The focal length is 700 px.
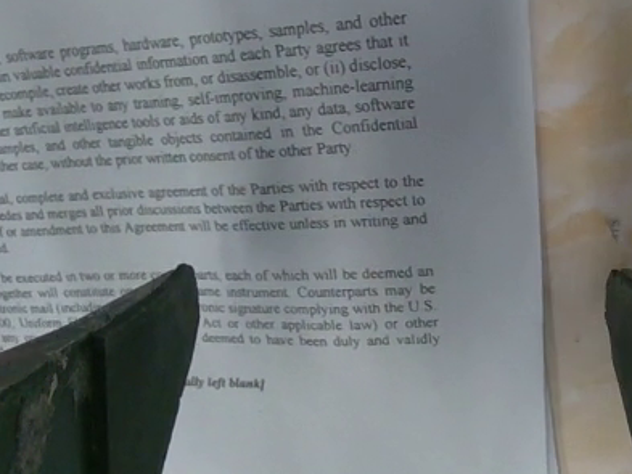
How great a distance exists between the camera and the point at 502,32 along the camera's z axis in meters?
0.131

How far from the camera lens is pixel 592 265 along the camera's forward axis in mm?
143

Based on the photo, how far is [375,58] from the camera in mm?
141

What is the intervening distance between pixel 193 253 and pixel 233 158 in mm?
27

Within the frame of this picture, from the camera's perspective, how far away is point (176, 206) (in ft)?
0.557

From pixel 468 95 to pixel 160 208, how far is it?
7.8 centimetres

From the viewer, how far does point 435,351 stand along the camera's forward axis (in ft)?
0.533

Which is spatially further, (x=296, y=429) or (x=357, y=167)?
(x=296, y=429)

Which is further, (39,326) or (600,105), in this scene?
(39,326)

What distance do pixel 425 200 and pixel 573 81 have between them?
0.131 feet

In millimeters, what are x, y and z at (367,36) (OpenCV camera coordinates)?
(11, -41, 140)

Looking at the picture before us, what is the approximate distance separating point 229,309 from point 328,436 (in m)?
0.041

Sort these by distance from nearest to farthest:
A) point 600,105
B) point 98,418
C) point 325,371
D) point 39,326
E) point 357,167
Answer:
point 98,418
point 600,105
point 357,167
point 325,371
point 39,326

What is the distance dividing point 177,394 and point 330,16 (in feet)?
0.266

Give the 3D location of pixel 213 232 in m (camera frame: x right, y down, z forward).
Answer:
(-0.023, -0.001, 0.170)

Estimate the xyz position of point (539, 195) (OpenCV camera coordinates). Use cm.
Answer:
(4.7, -0.9, 14.1)

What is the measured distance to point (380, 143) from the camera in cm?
14.8

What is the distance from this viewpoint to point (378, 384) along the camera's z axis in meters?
0.171

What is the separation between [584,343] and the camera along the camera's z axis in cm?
15.0

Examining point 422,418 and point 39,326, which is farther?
point 39,326

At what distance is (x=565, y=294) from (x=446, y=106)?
0.049m

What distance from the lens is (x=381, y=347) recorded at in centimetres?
16.6

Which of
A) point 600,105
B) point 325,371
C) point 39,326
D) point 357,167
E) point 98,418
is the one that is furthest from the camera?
point 39,326
